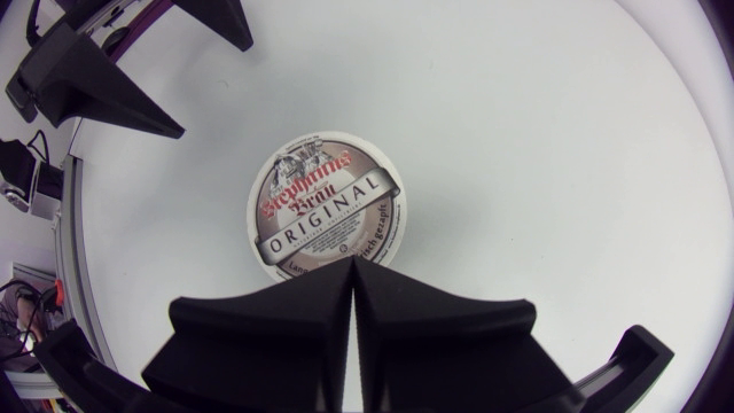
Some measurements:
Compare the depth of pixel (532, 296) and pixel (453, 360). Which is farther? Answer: pixel (532, 296)
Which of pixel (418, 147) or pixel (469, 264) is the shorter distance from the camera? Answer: pixel (469, 264)
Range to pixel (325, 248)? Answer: 14.2 centimeters
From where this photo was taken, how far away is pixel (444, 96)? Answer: 15.7 centimeters
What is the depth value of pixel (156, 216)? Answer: 17.9 centimeters
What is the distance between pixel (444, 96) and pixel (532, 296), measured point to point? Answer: 13.6 centimeters
